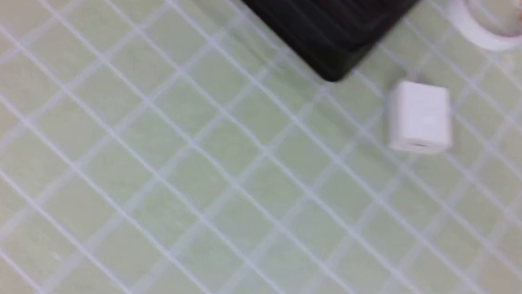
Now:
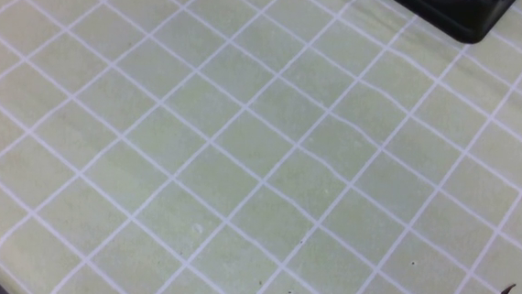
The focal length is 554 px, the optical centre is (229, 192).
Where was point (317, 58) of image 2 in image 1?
[188, 85]
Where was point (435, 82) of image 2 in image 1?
[293, 121]
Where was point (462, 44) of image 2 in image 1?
[324, 82]
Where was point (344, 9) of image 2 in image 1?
[220, 34]
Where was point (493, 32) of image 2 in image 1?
[354, 70]
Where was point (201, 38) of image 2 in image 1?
[74, 53]
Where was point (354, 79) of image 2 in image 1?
[220, 111]
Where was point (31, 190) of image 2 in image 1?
out of view
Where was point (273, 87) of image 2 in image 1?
[142, 114]
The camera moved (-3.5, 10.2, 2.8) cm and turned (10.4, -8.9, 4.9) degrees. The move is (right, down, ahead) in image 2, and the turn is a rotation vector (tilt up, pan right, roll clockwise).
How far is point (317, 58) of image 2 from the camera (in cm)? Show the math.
In image 1: (188, 85)
Lens distortion: small
With the camera's turn undone = (188, 85) rotated by (-10.4, 8.9, -4.9) degrees = (270, 187)
Shift in y = 187 − 58 = 129 px
Pixels from centre = 187 − 192 = -5 px
Depth = (focal length × move down − pixels from centre × move ahead) ÷ shift = (554 × 10.2 − (-5) × 2.8) ÷ 129 = (5650.8 − (-14)) ÷ 129 = 5664.8 ÷ 129 = 43.9 cm
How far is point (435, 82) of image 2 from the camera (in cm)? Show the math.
In image 1: (293, 121)
Lens distortion: small
With the camera's turn undone = (293, 121) rotated by (-10.4, 8.9, -4.9) degrees = (380, 212)
Shift in y = 212 − 82 = 130 px
Pixels from centre = 212 − 192 = 20 px
Depth = (focal length × move down − pixels from centre × move ahead) ÷ shift = (554 × 10.2 − 20 × 2.8) ÷ 130 = (5650.8 − 56) ÷ 130 = 5594.8 ÷ 130 = 43.0 cm
